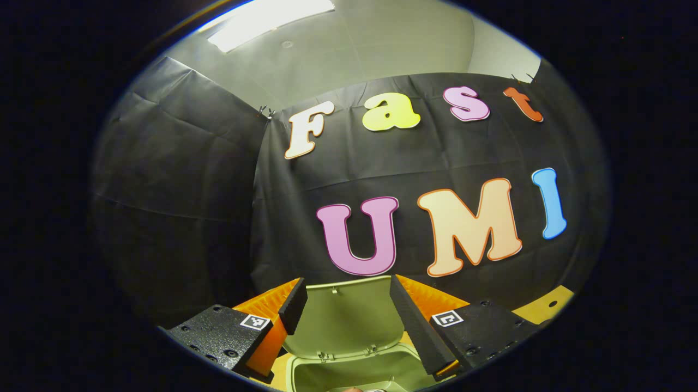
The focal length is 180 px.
The camera sees the surface at (410, 289) at a depth of 11.3 cm.
The camera is separated from the surface at (304, 79) by 125.1 cm.
Depth-wise, of the surface at (477, 178) and the surface at (231, 218), the nearer is the surface at (477, 178).
Seen from the camera, the surface at (376, 139) lies at a depth of 58.5 cm.
Measured from the camera, the surface at (292, 207) is 64.7 cm away.
From where the picture was taken, the surface at (396, 155) is about 54.7 cm away.
